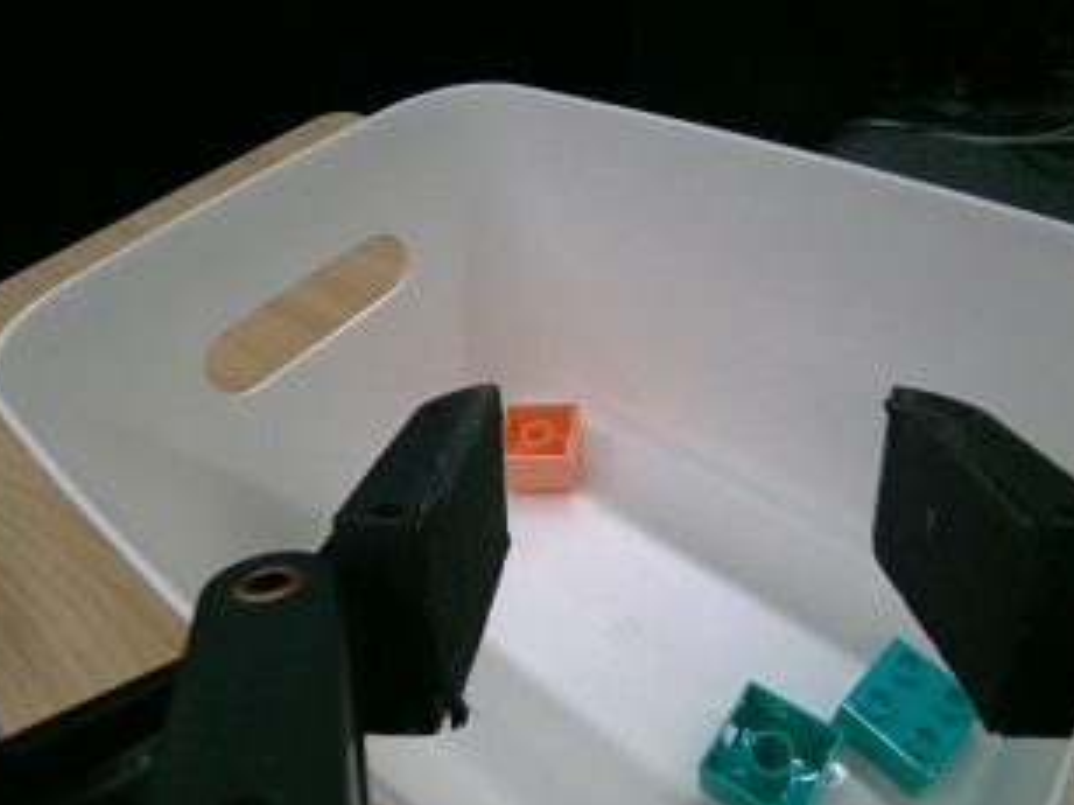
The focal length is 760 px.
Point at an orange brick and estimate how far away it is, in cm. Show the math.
Location: (540, 449)
Edge pixels: (542, 404), (542, 491)
Size in pixels = 491 - 404 = 87 px
Physical size ~ 3.7 cm
Distance = focal length * physical size / size in pixels = 760 * 3.7 / 87 = 32.3 cm
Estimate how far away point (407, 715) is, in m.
0.077
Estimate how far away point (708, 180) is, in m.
0.234
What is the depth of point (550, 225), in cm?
28.9
